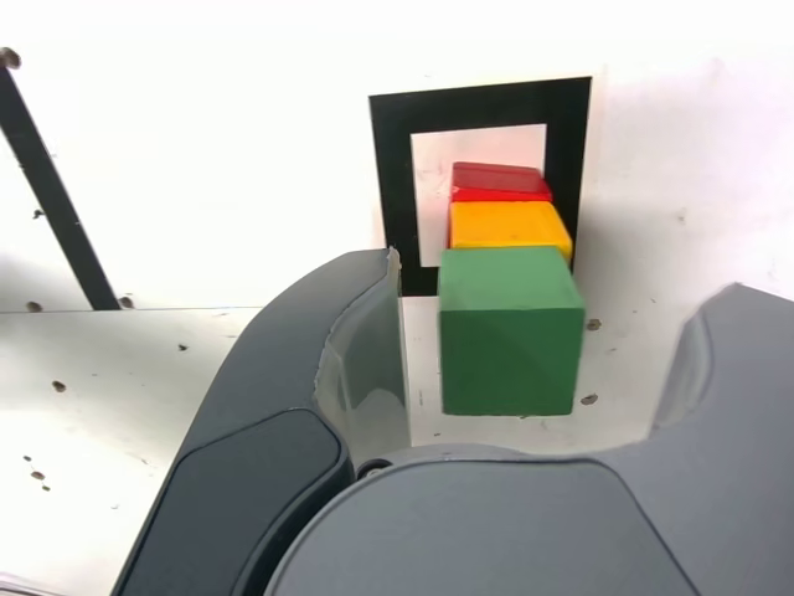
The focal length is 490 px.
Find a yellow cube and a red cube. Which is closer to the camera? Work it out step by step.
Yellow cube: at (480, 224), depth ≈ 18.4 cm
Red cube: at (475, 180), depth ≈ 21.0 cm
Compare the depths: 18.4 < 21.0
Closer to the camera: yellow cube
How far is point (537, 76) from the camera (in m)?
0.209
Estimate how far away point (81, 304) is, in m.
0.300
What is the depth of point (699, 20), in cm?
19.3
